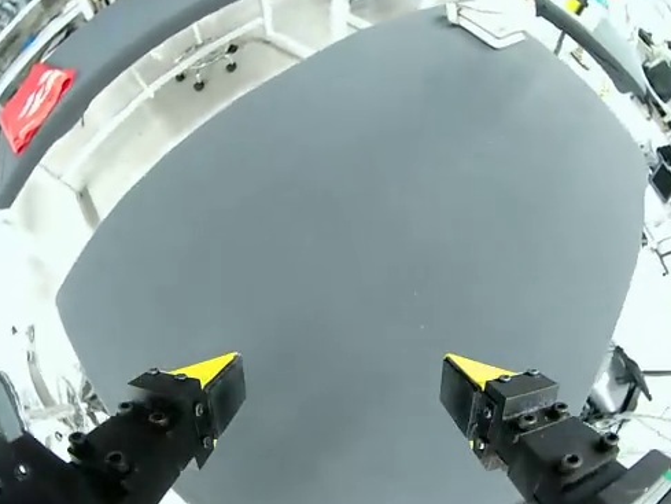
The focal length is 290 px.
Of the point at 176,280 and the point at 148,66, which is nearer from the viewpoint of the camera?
the point at 176,280

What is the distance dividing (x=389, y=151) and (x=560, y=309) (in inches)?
12.67

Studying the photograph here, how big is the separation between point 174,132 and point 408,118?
1358 mm

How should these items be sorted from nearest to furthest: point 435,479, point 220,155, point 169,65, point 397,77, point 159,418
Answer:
point 159,418 < point 435,479 < point 220,155 < point 397,77 < point 169,65

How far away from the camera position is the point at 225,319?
29.9cm

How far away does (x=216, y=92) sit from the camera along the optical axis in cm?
133.0

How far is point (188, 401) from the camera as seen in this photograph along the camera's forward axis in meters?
0.064

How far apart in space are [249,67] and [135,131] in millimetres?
752

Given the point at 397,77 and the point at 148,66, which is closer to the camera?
the point at 397,77

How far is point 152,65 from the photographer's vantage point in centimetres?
140.2

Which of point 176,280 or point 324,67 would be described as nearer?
point 176,280

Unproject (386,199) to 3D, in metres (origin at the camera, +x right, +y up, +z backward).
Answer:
(0.060, 0.063, -0.340)

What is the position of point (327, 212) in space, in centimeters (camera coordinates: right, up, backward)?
(-1.0, 4.6, -33.4)

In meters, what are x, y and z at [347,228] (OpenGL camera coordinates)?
(0.014, 0.027, -0.329)

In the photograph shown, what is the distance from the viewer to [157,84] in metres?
1.193

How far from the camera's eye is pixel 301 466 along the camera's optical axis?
25.4 cm

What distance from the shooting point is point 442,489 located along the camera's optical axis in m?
0.243

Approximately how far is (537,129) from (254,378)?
576mm

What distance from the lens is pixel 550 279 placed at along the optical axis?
317 mm

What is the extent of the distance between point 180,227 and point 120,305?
5.30 inches

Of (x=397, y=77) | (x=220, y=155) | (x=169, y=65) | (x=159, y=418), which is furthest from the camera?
(x=169, y=65)

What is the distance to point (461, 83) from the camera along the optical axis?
408 mm

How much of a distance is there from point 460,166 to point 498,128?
12.6cm
